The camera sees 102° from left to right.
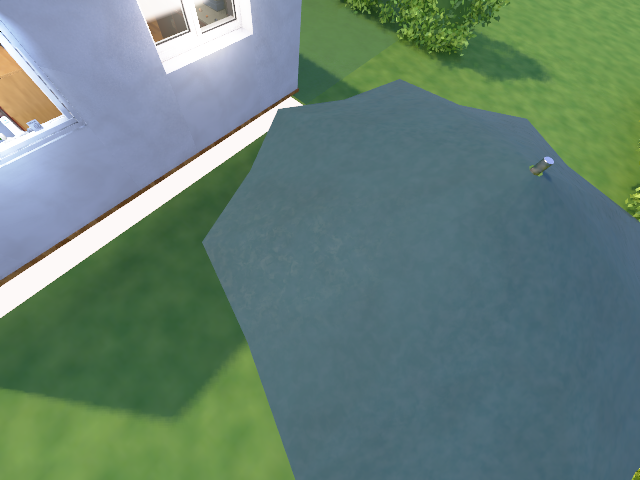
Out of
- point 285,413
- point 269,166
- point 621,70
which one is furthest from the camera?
point 621,70

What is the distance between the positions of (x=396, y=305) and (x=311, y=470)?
701 mm

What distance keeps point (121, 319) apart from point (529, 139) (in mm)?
3916

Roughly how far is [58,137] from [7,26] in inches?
31.75

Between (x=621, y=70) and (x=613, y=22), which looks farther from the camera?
(x=613, y=22)

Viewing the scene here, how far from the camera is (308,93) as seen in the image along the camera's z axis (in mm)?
4856

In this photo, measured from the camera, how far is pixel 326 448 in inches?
38.53

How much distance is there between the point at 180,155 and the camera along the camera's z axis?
3372 millimetres

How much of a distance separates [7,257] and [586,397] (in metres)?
4.392

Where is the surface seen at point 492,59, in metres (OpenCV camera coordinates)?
(4.176, -4.370, 6.235)

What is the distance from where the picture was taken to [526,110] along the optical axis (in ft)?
18.047

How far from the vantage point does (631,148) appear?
5385mm

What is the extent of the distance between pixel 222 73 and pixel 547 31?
373.91 inches

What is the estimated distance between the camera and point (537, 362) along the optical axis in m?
0.993

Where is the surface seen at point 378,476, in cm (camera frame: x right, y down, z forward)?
(22.5, 91.1, 99.2)

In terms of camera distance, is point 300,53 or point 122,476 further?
point 300,53

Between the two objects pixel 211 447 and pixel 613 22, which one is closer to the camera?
pixel 211 447

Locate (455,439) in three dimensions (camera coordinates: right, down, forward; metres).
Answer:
(0.528, 0.778, 1.004)

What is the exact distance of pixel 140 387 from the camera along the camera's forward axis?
2602mm

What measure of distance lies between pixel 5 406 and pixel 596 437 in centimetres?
435.0

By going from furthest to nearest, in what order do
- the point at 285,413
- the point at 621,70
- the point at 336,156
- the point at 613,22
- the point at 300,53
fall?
the point at 613,22
the point at 621,70
the point at 300,53
the point at 336,156
the point at 285,413

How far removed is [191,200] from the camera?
11.746ft

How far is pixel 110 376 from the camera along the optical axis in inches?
102.74
